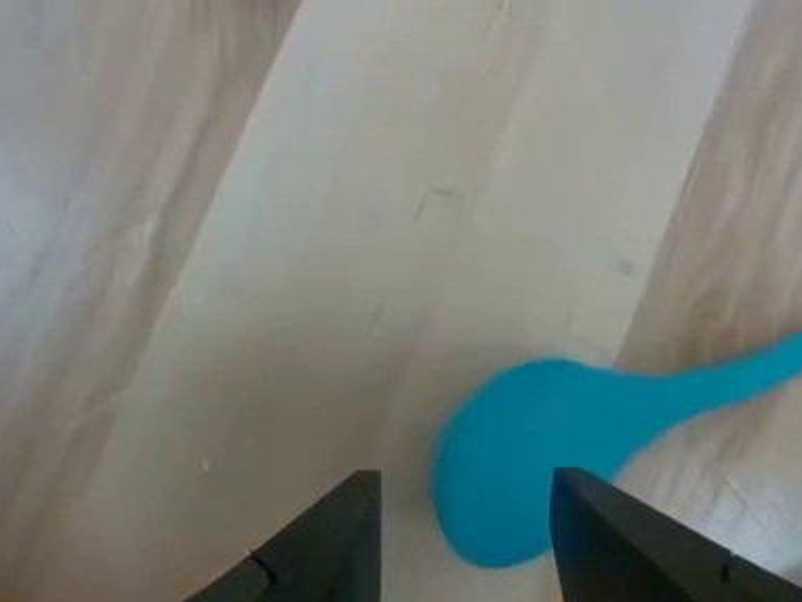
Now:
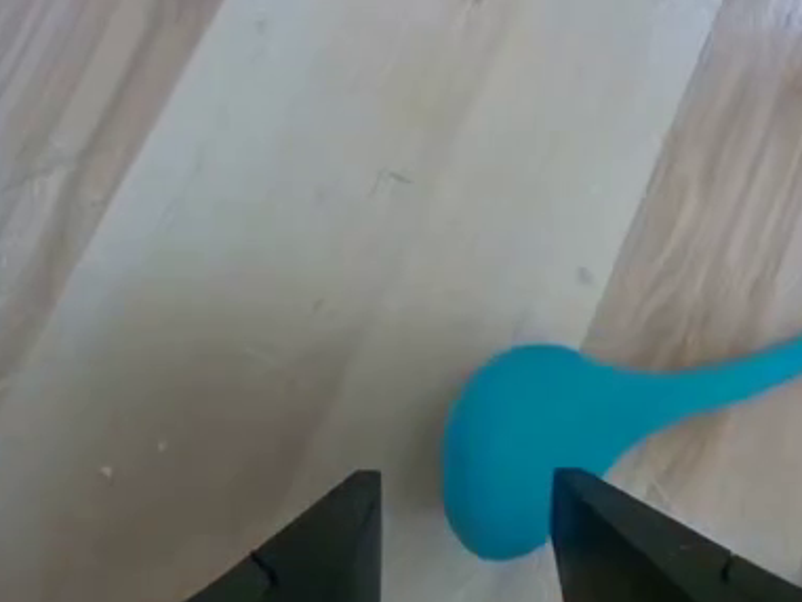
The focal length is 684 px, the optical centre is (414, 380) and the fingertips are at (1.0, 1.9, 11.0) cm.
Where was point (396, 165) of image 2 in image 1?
[442, 182]
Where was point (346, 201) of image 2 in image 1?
[396, 220]
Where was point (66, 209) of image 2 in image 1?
[159, 250]
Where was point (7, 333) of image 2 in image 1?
[120, 355]
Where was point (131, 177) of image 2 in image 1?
[210, 217]
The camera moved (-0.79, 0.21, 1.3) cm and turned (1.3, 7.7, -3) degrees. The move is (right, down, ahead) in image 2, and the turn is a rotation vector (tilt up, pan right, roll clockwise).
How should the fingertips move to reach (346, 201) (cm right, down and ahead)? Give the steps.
Same point in image 1: (396, 220)
Lens distortion: small
Without the rotation = (396, 220) rotated by (-1.3, -7.7, 3) degrees = (312, 231)
Parallax in x = 312 - 346 = -34 px
Pixels from centre = 312 - 414 = -102 px
Depth = (focal length * move right - pixels from centre * move ahead) / parallax = (684 * (-0.79) - (-102) * 1.3) / (-34) = (-540.36 - (-132.6)) / (-34) = -407.76 / (-34) = 12.0 cm
Right of the camera = (x - centre x) * depth / focal length = (346 - 414) * 12.0 / 684 = -1.2 cm
Down from the camera = (y - centre y) * depth / focal length = (201 - 380) * 12.0 / 684 = -3.1 cm
Offset = (right, down, depth) - fingertips = (-1.2, -3.1, 12.0) - (1.0, 1.9, 11.0) = (-2.2, -5.0, 1.0) cm
Between the fingers? no
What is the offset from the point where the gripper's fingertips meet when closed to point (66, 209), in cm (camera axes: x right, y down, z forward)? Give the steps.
Same point in image 1: (159, 250)
Lens distortion: small
Without the rotation = (159, 250) rotated by (-1.3, -7.7, 3) degrees = (57, 242)
Parallax in y = 242 - 209 = 33 px
Pixels from centre = 242 - 380 = -138 px
Depth = (focal length * move down - pixels from centre * move ahead) / parallax = (684 * 0.21 - (-138) * 1.3) / 33 = (143.64 - (-179.4)) / 33 = 323.04 / 33 = 9.8 cm
Right of the camera = (x - centre x) * depth / focal length = (66 - 414) * 9.8 / 684 = -5.0 cm
Down from the camera = (y - centre y) * depth / focal length = (209 - 380) * 9.8 / 684 = -2.5 cm
Offset = (right, down, depth) - fingertips = (-5.0, -2.5, 9.8) - (1.0, 1.9, 11.0) = (-6.0, -4.4, -1.2) cm
Between the fingers? no
